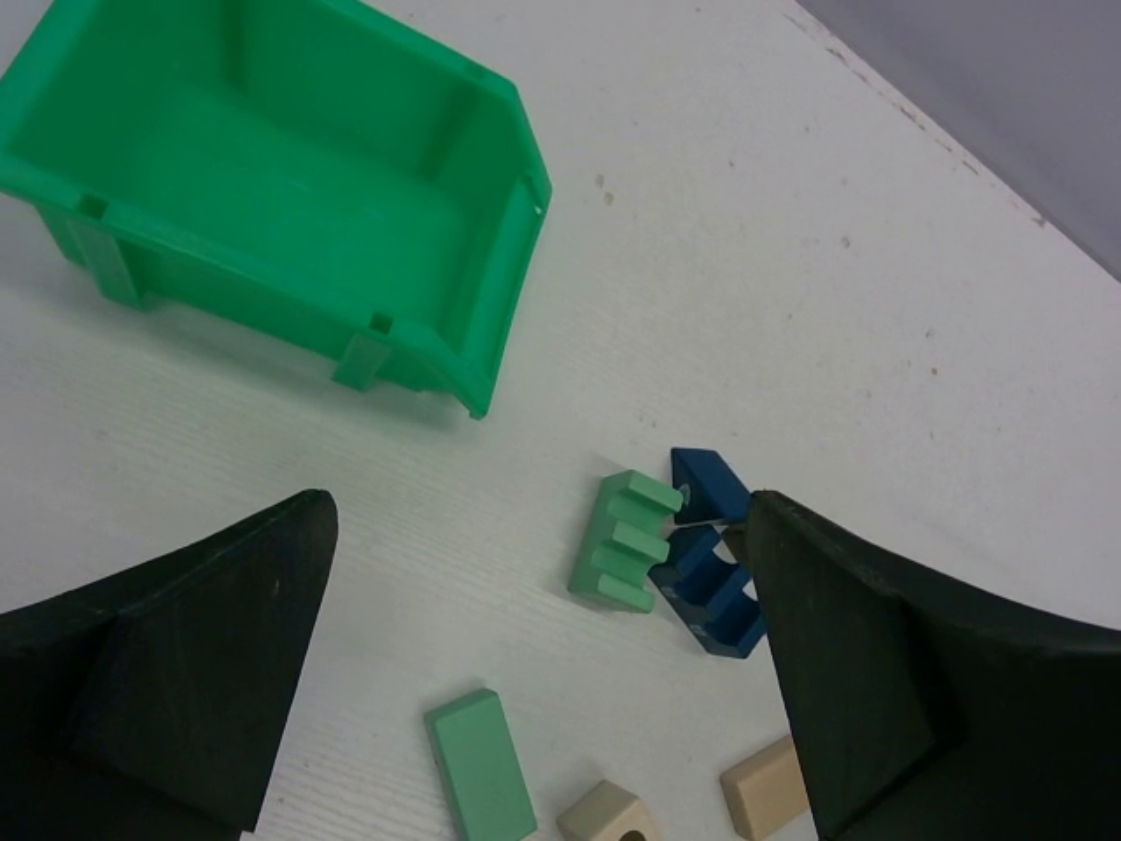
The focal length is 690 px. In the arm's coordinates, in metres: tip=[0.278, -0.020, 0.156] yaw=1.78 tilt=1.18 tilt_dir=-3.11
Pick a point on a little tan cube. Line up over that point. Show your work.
Little tan cube: pixel (608, 813)
Spot straight below the gripper: (394, 587)
Gap right in the image ~ 0.092 m
Gap up in the image ~ -0.091 m
Image right, in the arm's axes = (cos(yaw), sin(yaw)) = (cos(1.78), sin(1.78)) = (-0.208, 0.978)
Image up, in the arm's axes = (-sin(yaw), cos(yaw)) = (-0.978, -0.208)
Move = gap right * image right + gap up * image up = 0.092 * (-0.208, 0.978) + (-0.091) * (-0.978, -0.208) = (0.070, 0.109) m
New position = tip + move = (0.278, -0.020) + (0.070, 0.109) = (0.348, 0.089) m
Length of the move = sqrt(0.070**2 + 0.109**2) = 0.130 m
Lined up before moving (within 0.02 m)? 0.130 >= 0.02, so no
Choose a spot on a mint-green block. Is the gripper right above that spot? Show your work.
Mint-green block: pixel (477, 757)
Spot straight below the gripper: (394, 587)
Gap right in the image ~ 0.036 m
Gap up in the image ~ -0.067 m
Image right, in the arm's axes = (cos(yaw), sin(yaw)) = (cos(1.78), sin(1.78)) = (-0.208, 0.978)
Image up, in the arm's axes = (-sin(yaw), cos(yaw)) = (-0.978, -0.208)
Move = gap right * image right + gap up * image up = 0.036 * (-0.208, 0.978) + (-0.067) * (-0.978, -0.208) = (0.058, 0.049) m
New position = tip + move = (0.278, -0.020) + (0.058, 0.049) = (0.336, 0.029) m
Length of the move = sqrt(0.058**2 + 0.049**2) = 0.076 m
Lined up (within 0.02 m)? 0.076 >= 0.02, so no
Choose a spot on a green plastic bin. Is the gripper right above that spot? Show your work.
Green plastic bin: pixel (298, 170)
Spot straight below the gripper: (394, 587)
Gap right in the image ~ -0.059 m
Gap up in the image ~ 0.181 m
Image right, in the arm's axes = (cos(yaw), sin(yaw)) = (cos(1.78), sin(1.78)) = (-0.208, 0.978)
Image up, in the arm's axes = (-sin(yaw), cos(yaw)) = (-0.978, -0.208)
Move = gap right * image right + gap up * image up = -0.059 * (-0.208, 0.978) + 0.181 * (-0.978, -0.208) = (-0.165, -0.095) m
New position = tip + move = (0.278, -0.020) + (-0.165, -0.095) = (0.113, -0.115) m
Length of the move = sqrt((-0.165)**2 + (-0.095)**2) = 0.190 m
Lined up (within 0.02 m)? 0.190 >= 0.02, so no
